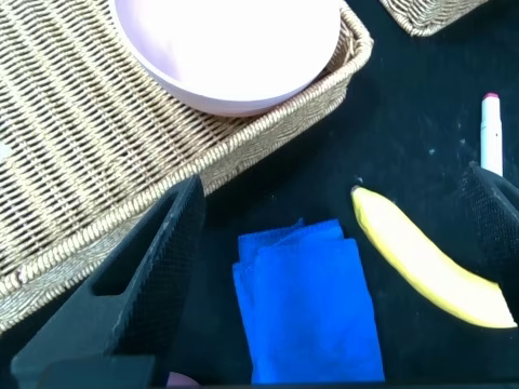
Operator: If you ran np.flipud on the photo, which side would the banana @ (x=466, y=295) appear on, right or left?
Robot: right
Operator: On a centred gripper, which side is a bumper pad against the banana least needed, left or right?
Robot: left
